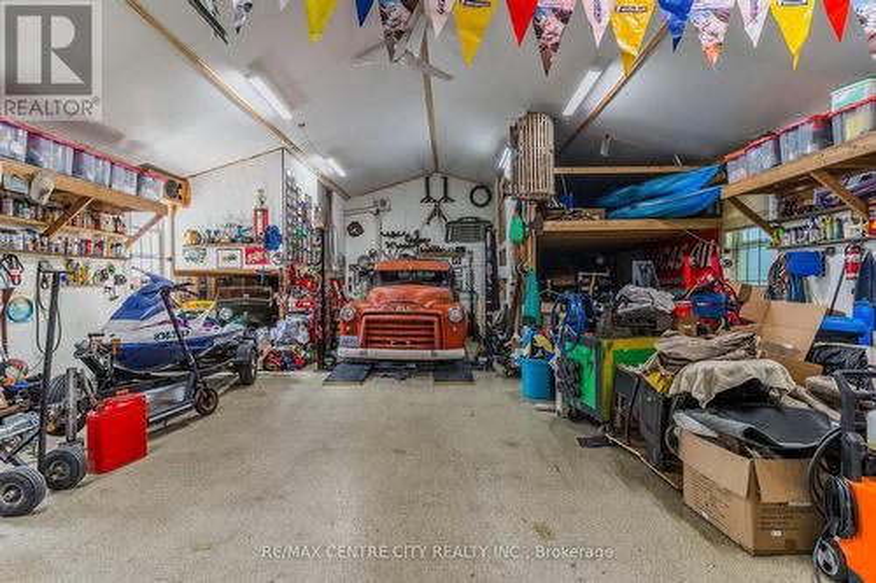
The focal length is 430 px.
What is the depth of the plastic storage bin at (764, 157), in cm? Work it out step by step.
Edge pixels: (763, 137), (762, 171)
Physical size ~ 28.5 cm
Size in pixels = sqrt((763 - 762)**2 + (171 - 137)**2) = 34 px
Distance = focal length * physical size / size in pixels = 430 * 28.5 / 34 = 360.4 cm
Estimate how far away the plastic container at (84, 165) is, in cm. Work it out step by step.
Edge pixels: (86, 151), (86, 180)
Physical size ~ 27.7 cm
Size in pixels = 180 - 151 = 29 px
Distance = focal length * physical size / size in pixels = 430 * 27.7 / 29 = 410.7 cm
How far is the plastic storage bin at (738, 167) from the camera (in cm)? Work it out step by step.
Edge pixels: (736, 151), (736, 181)
Physical size ~ 27.3 cm
Size in pixels = 181 - 151 = 30 px
Distance = focal length * physical size / size in pixels = 430 * 27.3 / 30 = 391.3 cm
